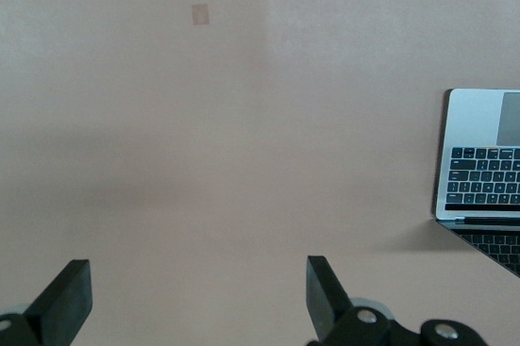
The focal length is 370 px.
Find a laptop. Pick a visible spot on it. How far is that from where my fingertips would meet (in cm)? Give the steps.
Where the fingertips would meet: at (200, 264), depth ~ 16.4 cm
Laptop: at (479, 178), depth ~ 57.4 cm
Ahead = object depth - fingertip depth = 57.4 - 16.4 = 41.0 cm
Right of the fingertips ~ 41.6 cm
Down from the fingertips ~ 2.0 cm
Distance = sqrt(ahead**2 + right**2 + down**2) = sqrt(41.0**2 + 41.6**2 + 2.0**2) = 58.4 cm
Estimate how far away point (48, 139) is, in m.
0.56
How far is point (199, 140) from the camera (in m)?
0.56
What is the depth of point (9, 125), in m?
0.56
